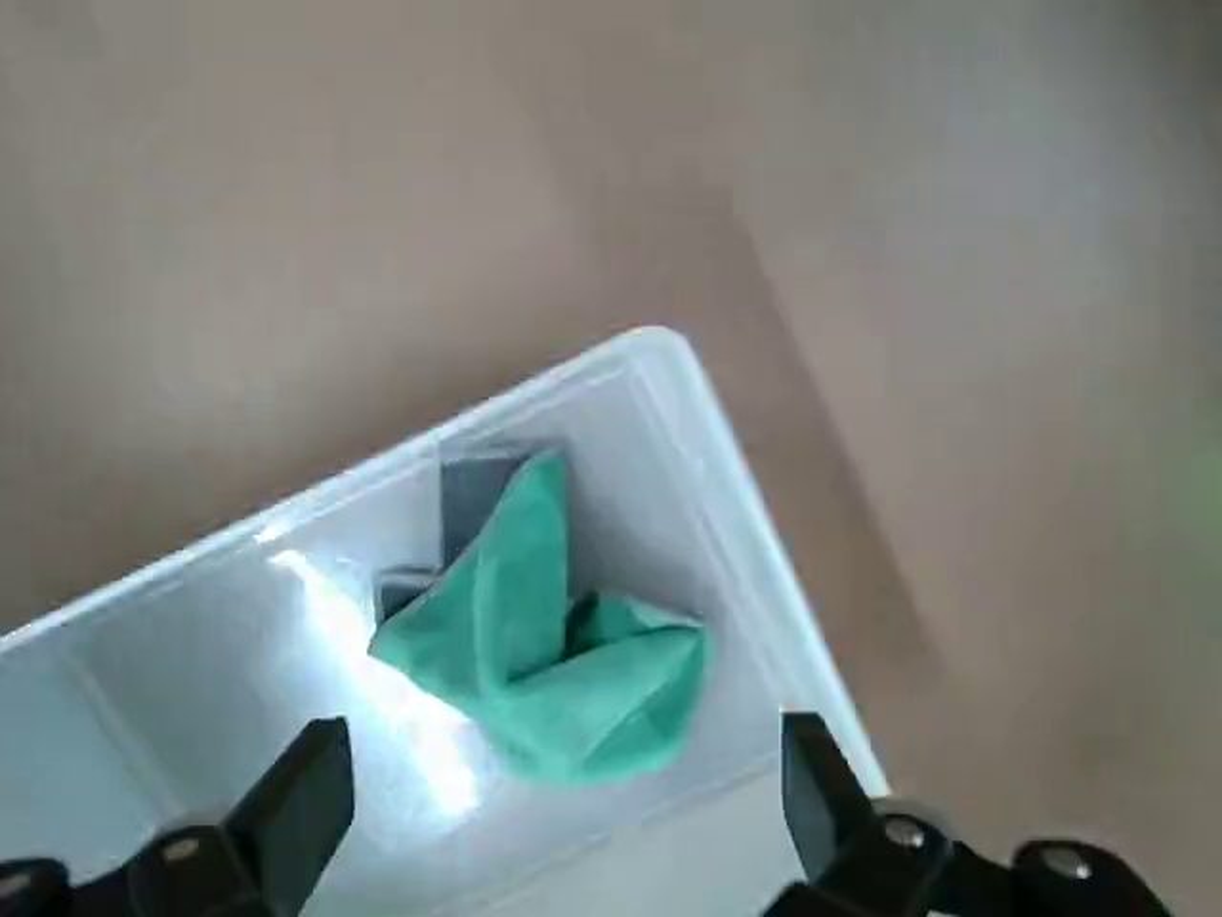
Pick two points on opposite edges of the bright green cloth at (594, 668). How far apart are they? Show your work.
True span ≈ 12.5 cm
Opposite edges: (465, 554), (680, 743)
Span in the image = sqrt((680 - 465)^2 + (743 - 554)^2) = 286 px
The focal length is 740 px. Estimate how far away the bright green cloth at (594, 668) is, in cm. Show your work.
Depth = focal length * true span / span in the image = 740 * 12.5 / 286 = 32.3 cm
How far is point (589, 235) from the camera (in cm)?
31.6
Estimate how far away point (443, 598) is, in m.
0.298
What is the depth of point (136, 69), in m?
0.289
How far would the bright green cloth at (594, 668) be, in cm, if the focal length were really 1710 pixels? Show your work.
Depth = focal length * true span / span in the image = 1710 * 12.5 / 286 = 74.7 cm
